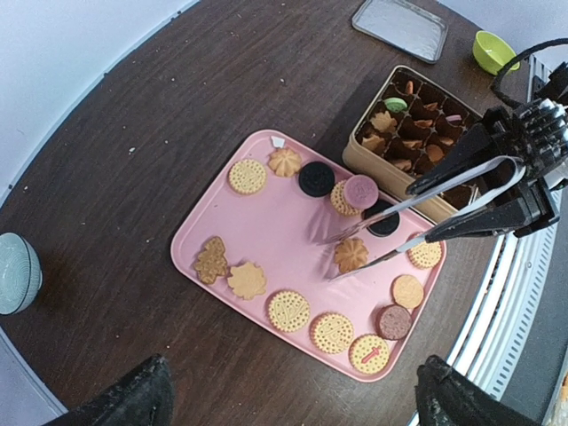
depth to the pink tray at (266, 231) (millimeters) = 362
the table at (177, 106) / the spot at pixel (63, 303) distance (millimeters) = 333
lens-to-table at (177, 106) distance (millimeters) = 409
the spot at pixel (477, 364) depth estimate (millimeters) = 330
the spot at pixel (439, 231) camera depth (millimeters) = 201
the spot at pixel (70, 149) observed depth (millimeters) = 382
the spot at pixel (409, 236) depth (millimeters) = 372
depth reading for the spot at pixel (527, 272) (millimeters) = 370
